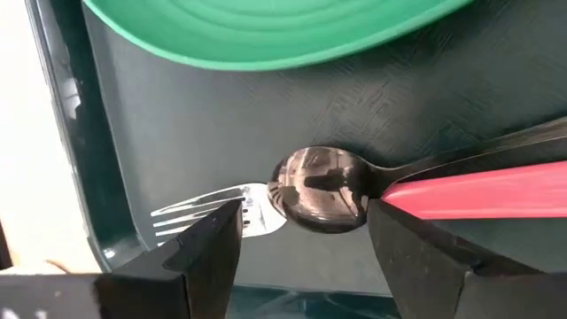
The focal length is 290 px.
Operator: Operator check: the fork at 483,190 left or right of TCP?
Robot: right
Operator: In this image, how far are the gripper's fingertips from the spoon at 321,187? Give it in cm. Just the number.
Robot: 1.2
